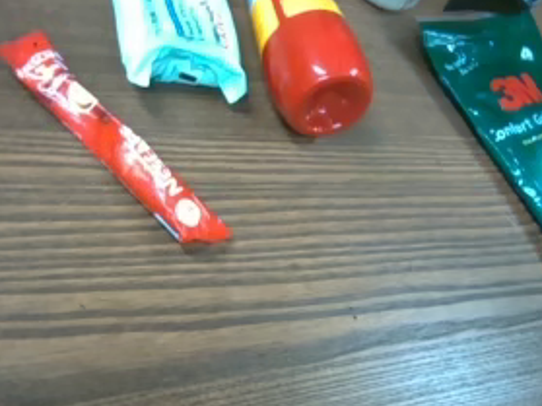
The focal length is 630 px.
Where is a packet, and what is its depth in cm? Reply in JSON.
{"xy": [173, 12], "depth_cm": 35.8}
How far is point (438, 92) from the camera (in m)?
0.475
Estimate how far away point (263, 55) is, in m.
0.385
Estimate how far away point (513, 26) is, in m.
0.512
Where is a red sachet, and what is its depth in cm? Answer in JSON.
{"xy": [121, 150], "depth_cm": 33.0}
